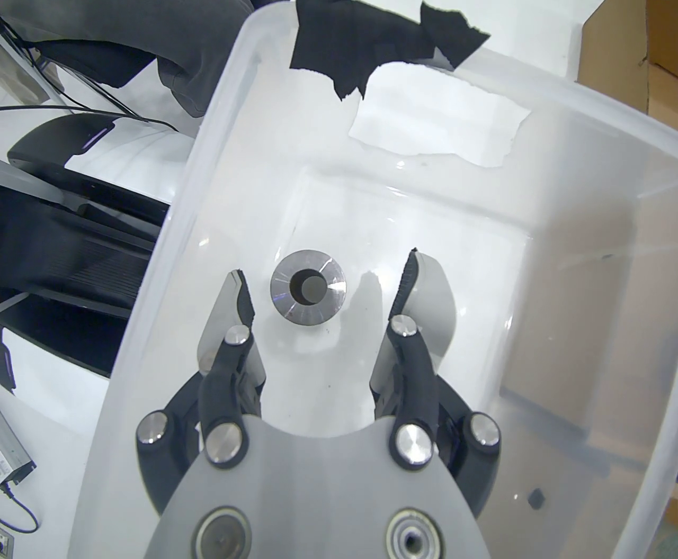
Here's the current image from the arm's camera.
**distance from camera to the spot at pixel (x=589, y=218)? (Unit: inches) Just the number.**
5

**closest to cam between the spot at pixel (x=528, y=154) and the spot at pixel (x=58, y=242)?**
spot at pixel (x=528, y=154)

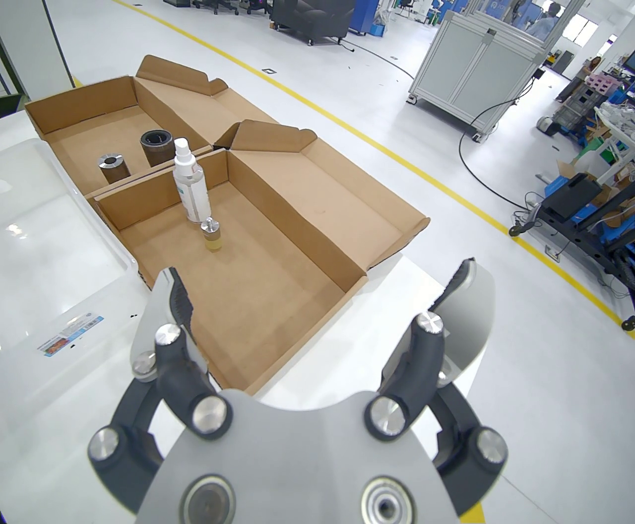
**distance from camera to the shorter metal cylinder @ (x=114, y=167)? (Unit: inches) Just the number.**
14

**closest to cam between the spot at pixel (x=57, y=301) and the spot at pixel (x=531, y=293)?**
spot at pixel (x=57, y=301)

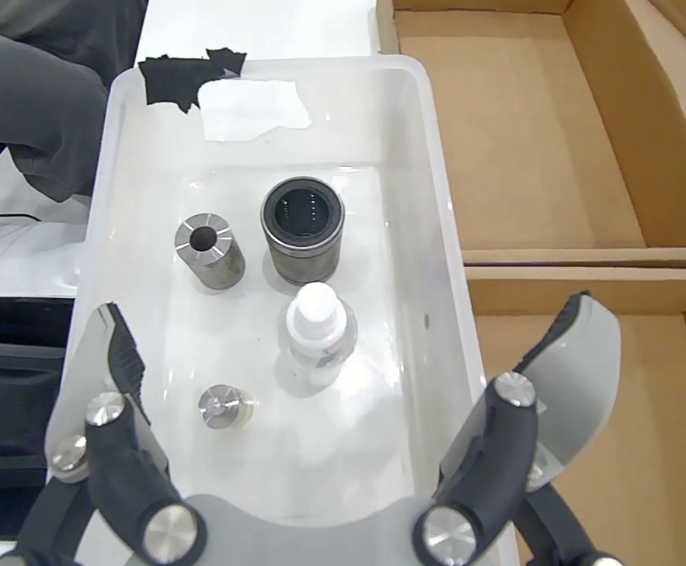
**distance from camera to the grey slotted metal cylinder @ (x=210, y=251)? (Unit: inches) Just the number.**
9

**closest to cam between the small metal stud @ (x=222, y=403) and the paper label @ (x=255, y=112)?**
small metal stud

